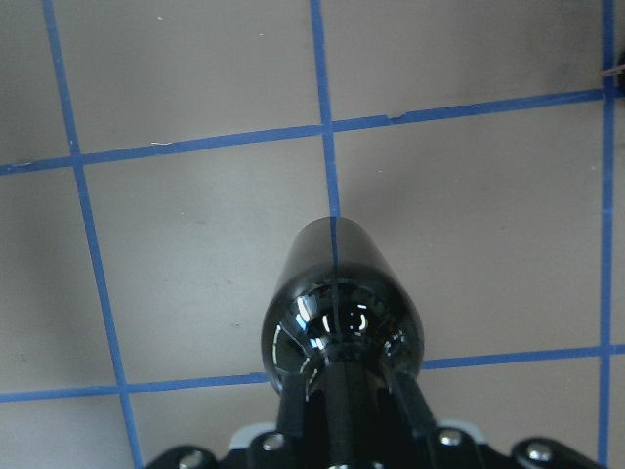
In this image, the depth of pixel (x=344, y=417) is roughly 13.1 centimetres.
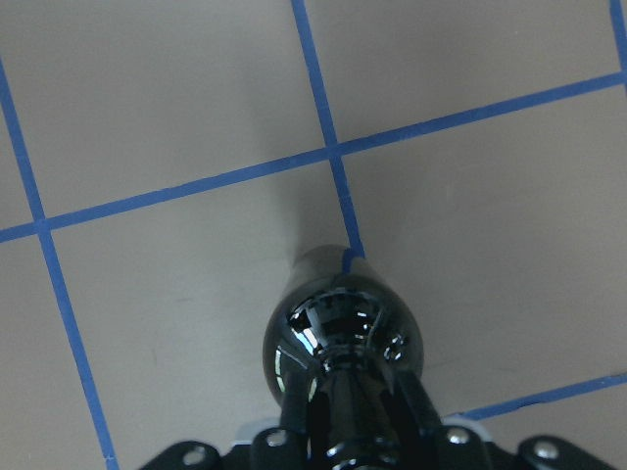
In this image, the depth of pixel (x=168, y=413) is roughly 37.5 centimetres.
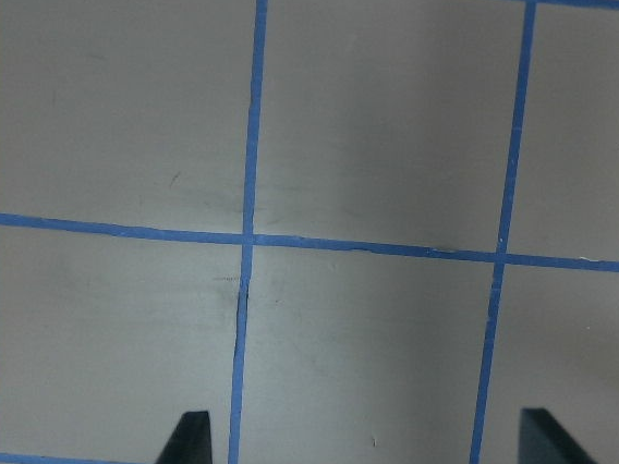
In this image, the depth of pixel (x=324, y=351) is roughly 48.8 centimetres.
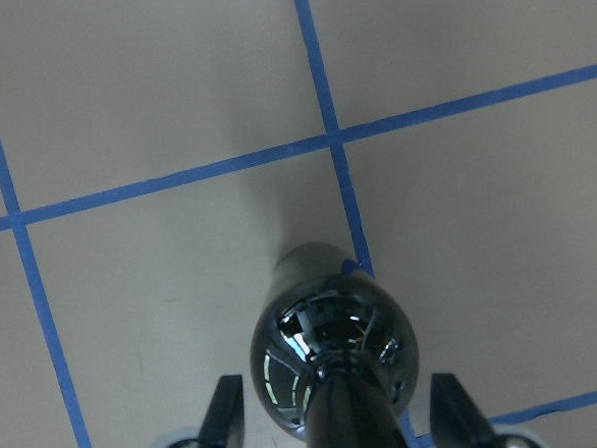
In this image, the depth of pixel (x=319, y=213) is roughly 34.8 centimetres.
